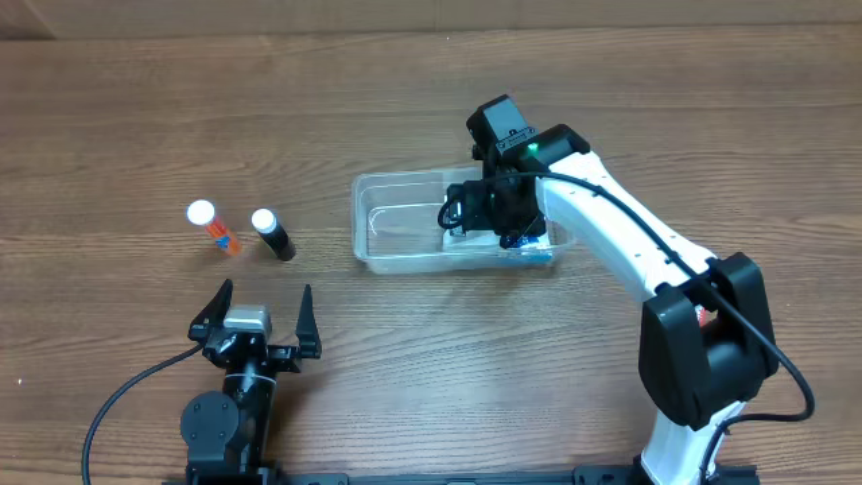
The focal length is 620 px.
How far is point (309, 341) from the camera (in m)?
0.710
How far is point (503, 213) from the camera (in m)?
0.741
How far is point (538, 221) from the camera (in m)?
0.793
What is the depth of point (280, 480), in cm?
69.3
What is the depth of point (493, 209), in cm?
75.1
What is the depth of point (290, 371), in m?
0.732
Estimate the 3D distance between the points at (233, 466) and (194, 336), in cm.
16.7
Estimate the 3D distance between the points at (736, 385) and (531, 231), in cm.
35.2
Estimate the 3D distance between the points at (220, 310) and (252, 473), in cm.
20.6
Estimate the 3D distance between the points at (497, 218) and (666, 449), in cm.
31.7
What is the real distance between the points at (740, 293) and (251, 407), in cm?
49.4
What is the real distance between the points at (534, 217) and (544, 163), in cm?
20.4
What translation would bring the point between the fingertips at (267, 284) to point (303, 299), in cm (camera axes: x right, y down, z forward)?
5.0, 1.6, -2.3
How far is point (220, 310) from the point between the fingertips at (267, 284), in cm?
6.4
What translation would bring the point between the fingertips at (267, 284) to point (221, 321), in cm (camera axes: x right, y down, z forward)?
-5.4, 4.4, -0.7
